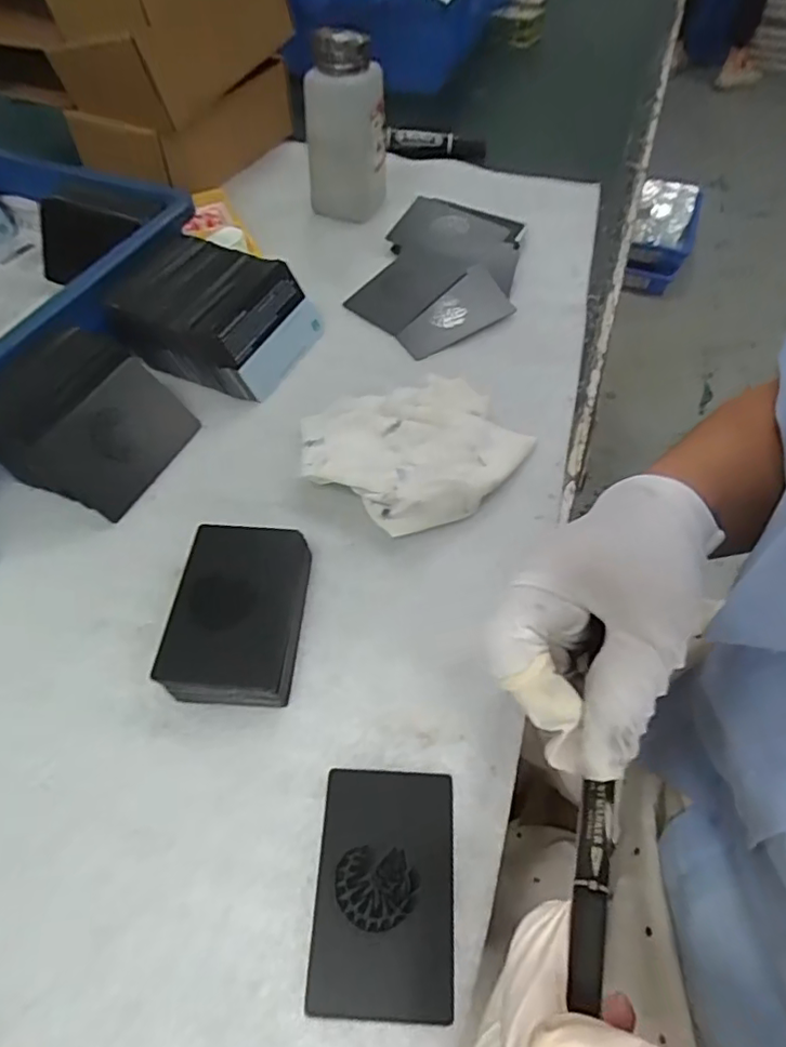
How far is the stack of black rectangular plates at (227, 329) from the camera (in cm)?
41.9
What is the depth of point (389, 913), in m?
0.24
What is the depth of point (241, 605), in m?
0.29
